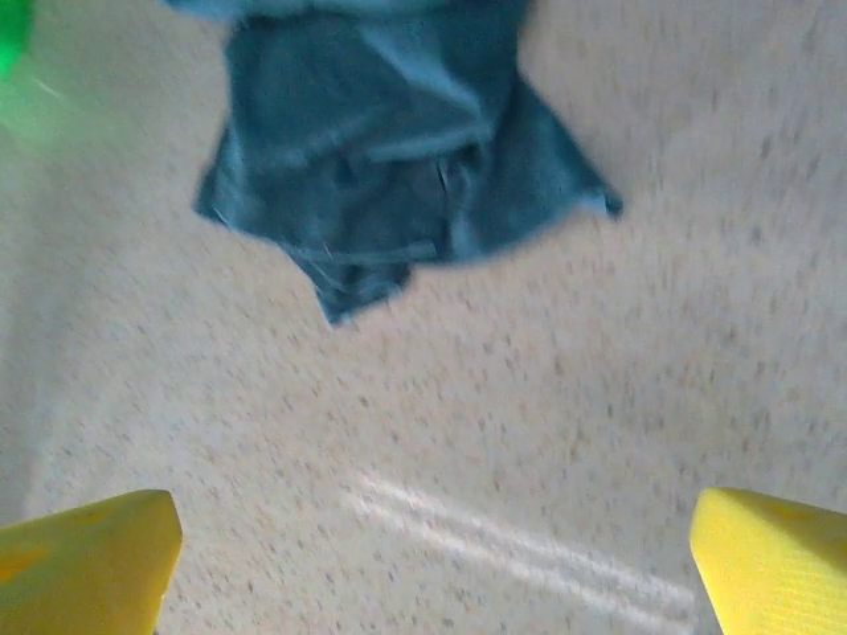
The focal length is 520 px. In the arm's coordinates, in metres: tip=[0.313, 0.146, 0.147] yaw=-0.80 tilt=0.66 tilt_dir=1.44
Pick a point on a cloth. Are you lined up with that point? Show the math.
Cloth: at (389, 144)
Going straight down, the gripper lands at: (573, 416)
Offset right in the image ~ -0.072 m
Offset up in the image ~ 0.118 m
Image right, in the arm's axes = (cos(yaw), sin(yaw)) = (cos(-0.80), sin(-0.80)) = (0.697, -0.717)
Image up, in the arm's axes = (-sin(yaw), cos(yaw)) = (0.717, 0.697)
Move = offset right * image right + offset up * image up = -0.072 * (0.697, -0.717) + 0.118 * (0.717, 0.697) = (0.034, 0.134) m
Target = tip + move = (0.313, 0.146) + (0.034, 0.134) = (0.347, 0.280) m
Length of the move = sqrt(0.034**2 + 0.134**2) = 0.138 m
Lined up (within 0.02 m)? 0.138 >= 0.02, so no
